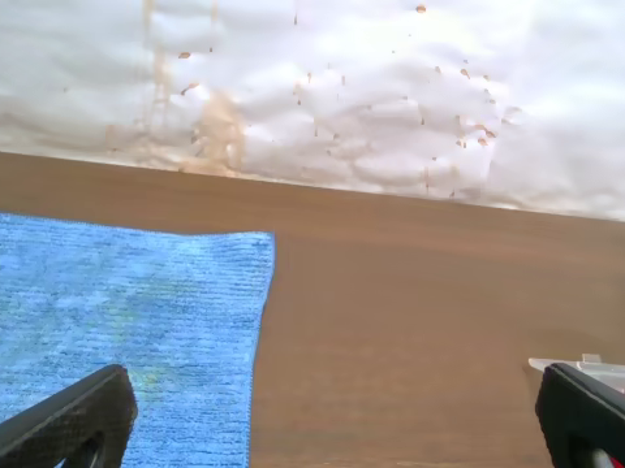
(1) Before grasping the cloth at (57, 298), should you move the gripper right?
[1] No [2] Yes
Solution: 1
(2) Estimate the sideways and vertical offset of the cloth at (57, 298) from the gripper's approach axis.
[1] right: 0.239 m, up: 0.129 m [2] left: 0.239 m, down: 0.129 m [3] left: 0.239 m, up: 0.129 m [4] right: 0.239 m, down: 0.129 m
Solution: 2
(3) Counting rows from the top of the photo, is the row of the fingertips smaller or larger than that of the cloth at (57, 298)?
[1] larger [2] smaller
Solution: 1
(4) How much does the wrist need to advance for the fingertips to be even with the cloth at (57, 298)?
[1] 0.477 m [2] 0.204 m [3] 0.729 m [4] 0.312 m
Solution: 2
